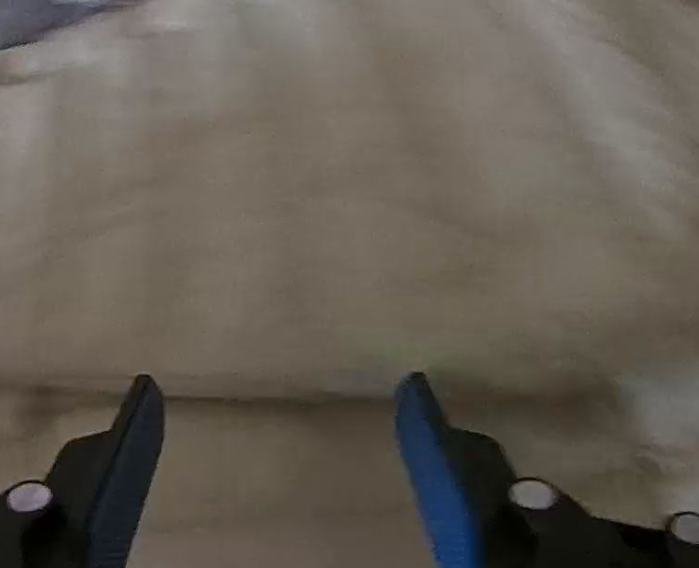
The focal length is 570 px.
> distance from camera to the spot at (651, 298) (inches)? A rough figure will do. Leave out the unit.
6
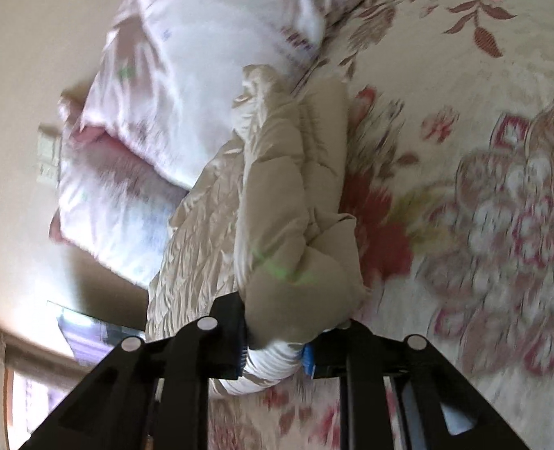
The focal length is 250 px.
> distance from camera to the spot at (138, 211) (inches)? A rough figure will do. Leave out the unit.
18
